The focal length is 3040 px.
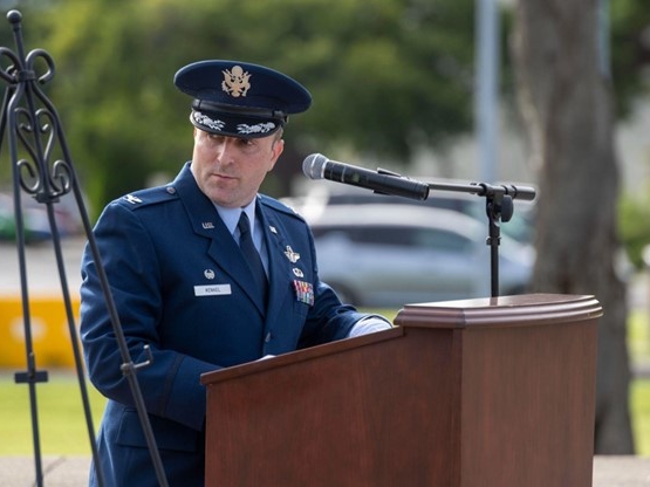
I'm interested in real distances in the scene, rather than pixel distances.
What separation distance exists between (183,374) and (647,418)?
64.7 ft

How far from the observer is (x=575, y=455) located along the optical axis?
593 cm

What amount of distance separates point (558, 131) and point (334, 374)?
15213 millimetres

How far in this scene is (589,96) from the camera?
67.5ft

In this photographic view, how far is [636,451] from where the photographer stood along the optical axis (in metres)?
20.2

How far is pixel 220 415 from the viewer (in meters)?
5.77

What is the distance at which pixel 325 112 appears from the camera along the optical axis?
7331cm

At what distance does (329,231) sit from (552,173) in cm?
2263

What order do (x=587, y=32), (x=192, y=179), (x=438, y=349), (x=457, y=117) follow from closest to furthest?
1. (x=438, y=349)
2. (x=192, y=179)
3. (x=587, y=32)
4. (x=457, y=117)

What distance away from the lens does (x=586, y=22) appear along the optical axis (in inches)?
806

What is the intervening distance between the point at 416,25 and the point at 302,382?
7078 centimetres

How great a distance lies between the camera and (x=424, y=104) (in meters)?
75.8

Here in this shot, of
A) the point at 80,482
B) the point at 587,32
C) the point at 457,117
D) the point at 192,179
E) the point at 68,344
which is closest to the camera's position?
the point at 192,179

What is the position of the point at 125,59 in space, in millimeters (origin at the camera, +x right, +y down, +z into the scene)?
(-5086, -4712, 77546)

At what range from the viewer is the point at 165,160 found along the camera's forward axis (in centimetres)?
7980

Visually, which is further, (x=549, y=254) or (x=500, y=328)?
(x=549, y=254)

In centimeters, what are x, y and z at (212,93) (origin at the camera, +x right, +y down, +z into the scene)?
(-25, -34, 677)

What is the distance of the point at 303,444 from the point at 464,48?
67838mm

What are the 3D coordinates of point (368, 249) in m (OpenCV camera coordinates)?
(0.62, 0.09, 43.50)

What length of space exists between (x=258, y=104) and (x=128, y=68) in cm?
7111

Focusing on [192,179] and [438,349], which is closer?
[438,349]

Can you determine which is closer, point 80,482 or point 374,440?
point 374,440

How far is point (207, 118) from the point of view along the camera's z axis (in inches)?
264
